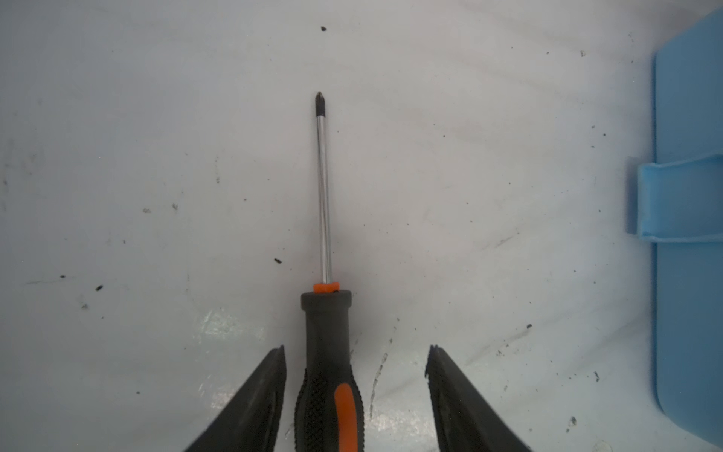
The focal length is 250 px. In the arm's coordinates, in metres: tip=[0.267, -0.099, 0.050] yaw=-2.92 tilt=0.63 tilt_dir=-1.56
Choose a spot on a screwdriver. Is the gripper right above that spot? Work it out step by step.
Screwdriver: at (330, 410)
Going straight down, the gripper lands at: (347, 344)
Gap right in the picture ≈ -0.009 m
Gap up in the picture ≈ -0.023 m
Picture right, in the arm's axes = (cos(yaw), sin(yaw)) = (cos(-2.92), sin(-2.92)) = (-0.976, -0.220)
Picture up, in the arm's axes = (-sin(yaw), cos(yaw)) = (0.220, -0.976)
Move = gap right × picture right + gap up × picture up = -0.009 × (-0.976, -0.220) + (-0.023) × (0.220, -0.976) = (0.004, 0.024) m
Target = tip + move = (0.267, -0.099) + (0.004, 0.024) = (0.271, -0.075) m
Length of the move = √(0.004² + 0.024²) = 0.024 m
Lined up (within 0.02 m)? 0.024 ≥ 0.02, so no
